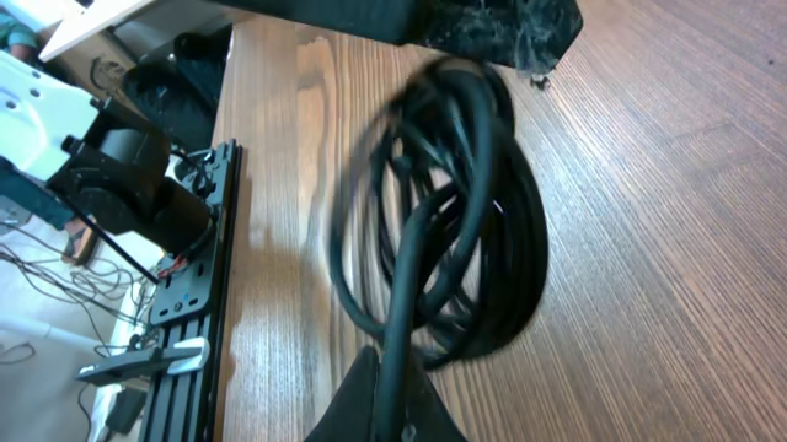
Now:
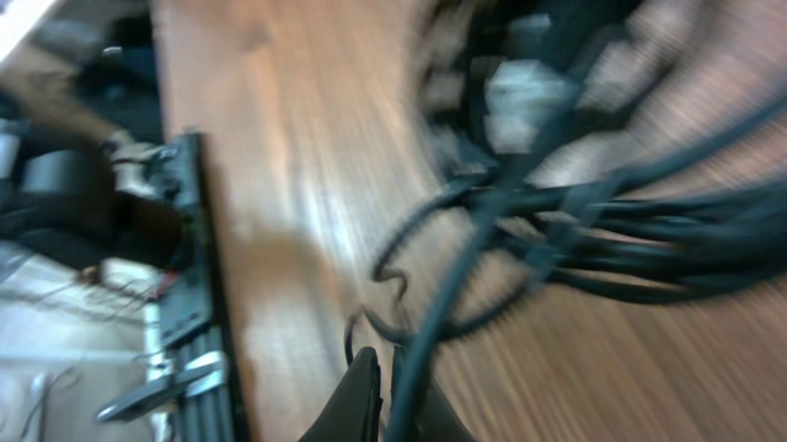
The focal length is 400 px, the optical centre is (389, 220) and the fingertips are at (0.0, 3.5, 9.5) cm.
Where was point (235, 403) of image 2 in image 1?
[209, 390]
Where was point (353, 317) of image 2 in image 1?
[334, 336]
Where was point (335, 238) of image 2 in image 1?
[336, 263]
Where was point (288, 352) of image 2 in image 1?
[268, 355]
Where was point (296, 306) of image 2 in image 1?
[287, 315]
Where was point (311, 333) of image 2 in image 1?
[294, 341]
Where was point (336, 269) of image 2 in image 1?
[330, 289]
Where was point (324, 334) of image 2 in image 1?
[305, 344]
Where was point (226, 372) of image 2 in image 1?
[207, 359]
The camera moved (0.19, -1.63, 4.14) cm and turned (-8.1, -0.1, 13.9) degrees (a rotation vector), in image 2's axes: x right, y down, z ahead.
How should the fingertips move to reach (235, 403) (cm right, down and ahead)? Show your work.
In image 1: (209, 390)
Lens distortion: small
With the camera's turn undone = (209, 390) rotated by (8.1, 0.1, -13.9) degrees = (257, 362)
Shift in y = 362 - 403 = -41 px
Pixels from centre = 362 - 220 = 142 px
Depth = (focal length * move down - pixels from centre * move ahead) / shift = (400 * (-1.63) - 142 * 4.14) / (-41) = (-652 - 587.88) / (-41) = -1239.88 / (-41) = 30.2 cm
Right of the camera ≈ -11.7 cm
Down from the camera ≈ 14.0 cm
Offset = (right, down, depth) - fingertips = (-11.7, 14.0, 30.2) - (0.0, 3.5, 9.5) = (-11.7, 10.5, 20.7) cm
Between the fingers? no
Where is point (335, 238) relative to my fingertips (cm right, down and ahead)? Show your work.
In image 1: (336, 263)
Lens distortion: small
With the camera's turn undone = (336, 263) rotated by (8.1, 0.1, -13.9) degrees = (342, 218)
Shift in y = 218 - 238 = -20 px
Pixels from centre = 218 - 220 = -2 px
Depth = (focal length * move down - pixels from centre * move ahead) / shift = (400 * (-1.63) - (-2) * 4.14) / (-20) = (-652 - (-8.28)) / (-20) = -643.72 / (-20) = 32.2 cm
Right of the camera = (x - centre x) * depth / focal length = (335 - 389) * 32.2 / 400 = -4.3 cm
Down from the camera = (y - centre y) * depth / focal length = (238 - 220) * 32.2 / 400 = 1.4 cm
Offset = (right, down, depth) - fingertips = (-4.3, 1.4, 32.2) - (0.0, 3.5, 9.5) = (-4.3, -2.1, 22.7) cm
Between the fingers? no
